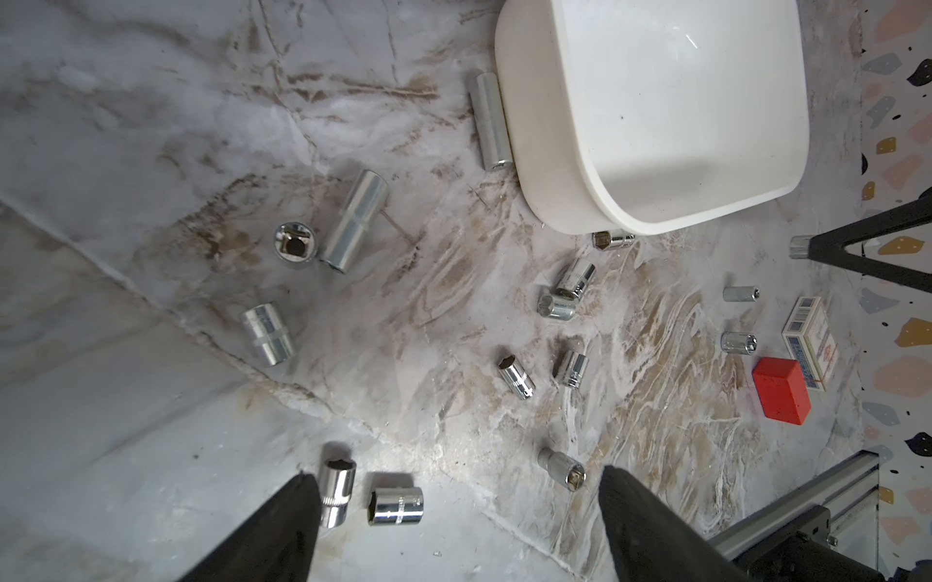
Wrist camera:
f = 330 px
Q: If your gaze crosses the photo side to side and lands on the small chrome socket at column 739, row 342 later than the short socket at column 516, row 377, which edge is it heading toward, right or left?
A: right
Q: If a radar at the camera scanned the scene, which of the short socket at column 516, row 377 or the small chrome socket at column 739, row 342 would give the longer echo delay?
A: the small chrome socket
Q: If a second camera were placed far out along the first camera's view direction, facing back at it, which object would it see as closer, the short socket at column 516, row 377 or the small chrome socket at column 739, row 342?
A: the small chrome socket
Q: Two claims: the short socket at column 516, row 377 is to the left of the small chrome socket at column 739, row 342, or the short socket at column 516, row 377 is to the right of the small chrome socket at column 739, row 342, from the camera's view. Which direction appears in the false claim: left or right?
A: right
